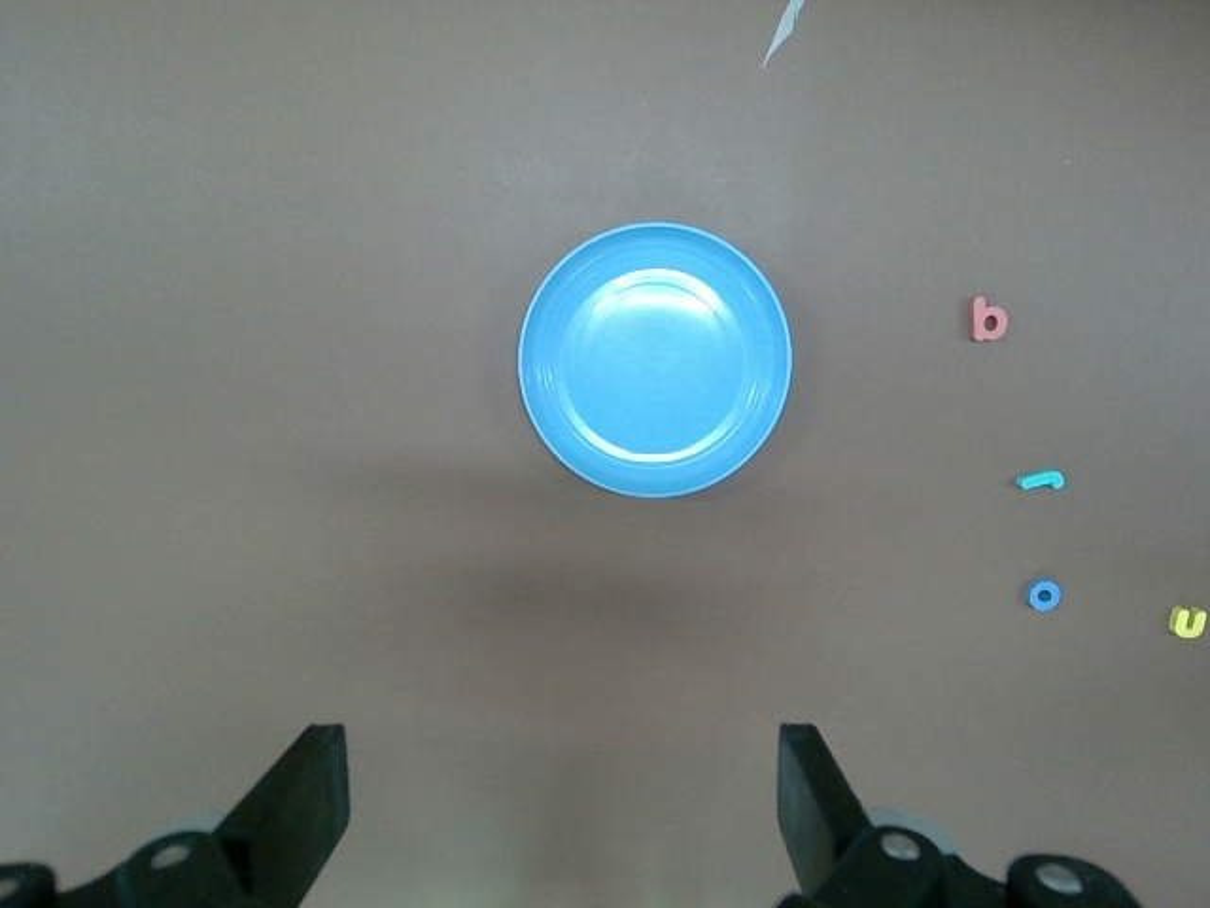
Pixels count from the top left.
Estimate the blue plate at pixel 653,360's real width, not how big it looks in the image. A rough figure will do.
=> My estimate is 0.20 m.
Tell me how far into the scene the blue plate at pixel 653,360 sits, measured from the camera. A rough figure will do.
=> I'd estimate 0.55 m.
